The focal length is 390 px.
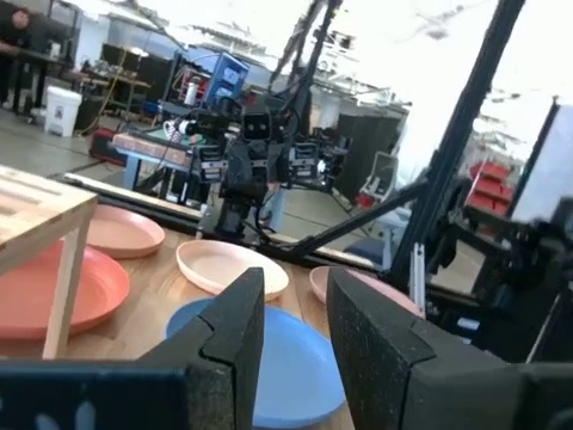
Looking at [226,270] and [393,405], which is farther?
[226,270]

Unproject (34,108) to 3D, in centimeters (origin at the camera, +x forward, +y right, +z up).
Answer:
(490.0, -333.8, 141.4)

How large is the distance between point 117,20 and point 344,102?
3100 millimetres

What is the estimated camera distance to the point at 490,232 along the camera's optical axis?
36.02 inches

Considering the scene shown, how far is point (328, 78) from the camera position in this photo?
504.6 cm

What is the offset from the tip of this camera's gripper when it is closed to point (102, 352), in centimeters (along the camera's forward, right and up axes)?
(25.5, -18.4, -11.5)

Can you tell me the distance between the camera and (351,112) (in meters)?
5.092

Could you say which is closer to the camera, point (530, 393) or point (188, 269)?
point (530, 393)

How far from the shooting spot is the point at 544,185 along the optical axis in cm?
210.9

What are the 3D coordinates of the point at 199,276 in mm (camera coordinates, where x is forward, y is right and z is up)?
(561, -127, -90)

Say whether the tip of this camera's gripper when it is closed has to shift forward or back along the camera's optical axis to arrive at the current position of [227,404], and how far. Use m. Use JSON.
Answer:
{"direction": "back", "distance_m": 0.058}

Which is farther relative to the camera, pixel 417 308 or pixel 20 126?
pixel 20 126

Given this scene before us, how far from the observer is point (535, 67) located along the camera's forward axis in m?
3.993

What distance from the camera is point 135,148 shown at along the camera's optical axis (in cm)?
177.9

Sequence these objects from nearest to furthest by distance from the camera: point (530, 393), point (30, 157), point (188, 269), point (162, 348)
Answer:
point (530, 393) < point (162, 348) < point (188, 269) < point (30, 157)

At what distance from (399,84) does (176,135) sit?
385.1 centimetres

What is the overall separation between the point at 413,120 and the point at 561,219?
458.7 cm

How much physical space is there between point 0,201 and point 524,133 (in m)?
4.824

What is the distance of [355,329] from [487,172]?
15.583 feet

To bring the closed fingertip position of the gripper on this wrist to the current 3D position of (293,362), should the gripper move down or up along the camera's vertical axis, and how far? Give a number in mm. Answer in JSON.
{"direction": "down", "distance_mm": 151}

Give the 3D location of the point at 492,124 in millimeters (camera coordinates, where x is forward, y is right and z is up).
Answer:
(4282, 2214, 972)

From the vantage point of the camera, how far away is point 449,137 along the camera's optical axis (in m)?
0.753

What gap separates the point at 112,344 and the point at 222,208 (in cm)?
40.9

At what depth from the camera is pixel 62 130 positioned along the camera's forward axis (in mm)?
4906

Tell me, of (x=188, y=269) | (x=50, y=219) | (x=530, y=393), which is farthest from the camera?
(x=188, y=269)

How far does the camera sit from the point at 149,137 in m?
1.931

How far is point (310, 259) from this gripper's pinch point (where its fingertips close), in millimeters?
693
